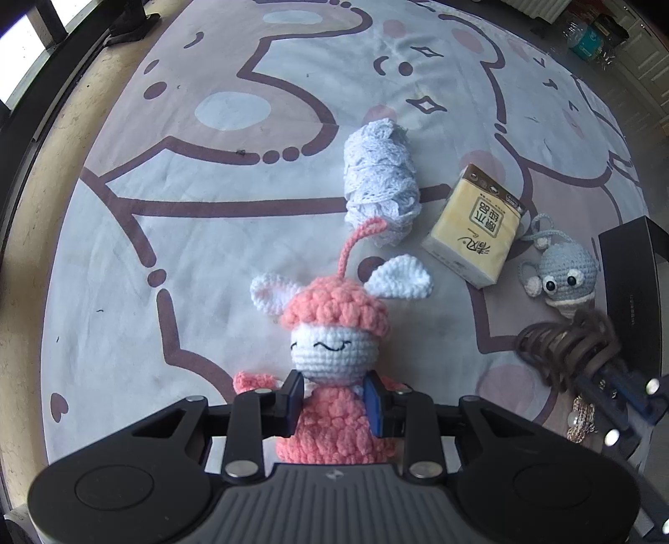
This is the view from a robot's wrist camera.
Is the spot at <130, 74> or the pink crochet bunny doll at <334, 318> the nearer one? the pink crochet bunny doll at <334, 318>
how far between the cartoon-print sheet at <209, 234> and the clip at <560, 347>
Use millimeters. ~239 mm
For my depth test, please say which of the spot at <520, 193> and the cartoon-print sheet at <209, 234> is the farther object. the spot at <520, 193>
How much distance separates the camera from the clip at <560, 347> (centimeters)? ~15.8 cm
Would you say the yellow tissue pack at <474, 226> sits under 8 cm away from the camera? nope
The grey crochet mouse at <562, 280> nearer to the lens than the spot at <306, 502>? nope
